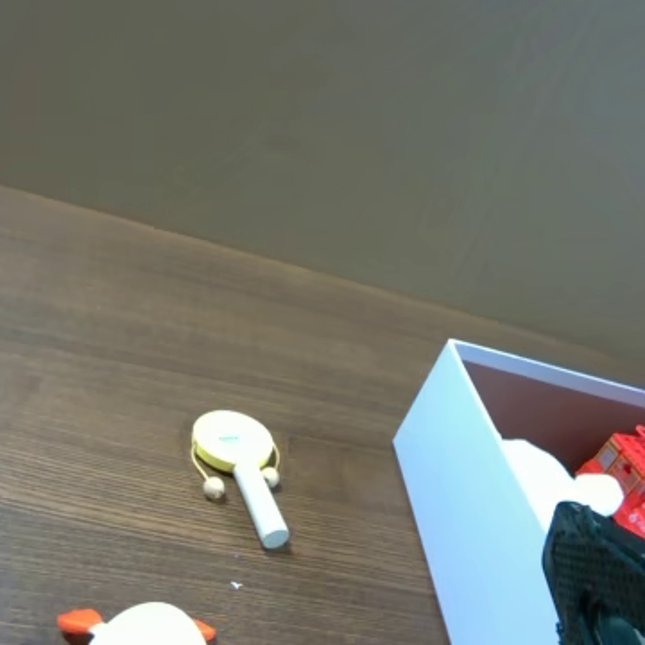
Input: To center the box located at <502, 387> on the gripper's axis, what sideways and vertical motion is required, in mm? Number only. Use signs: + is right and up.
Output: [+157, -139]
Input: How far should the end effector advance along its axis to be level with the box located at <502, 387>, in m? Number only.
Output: 0.262
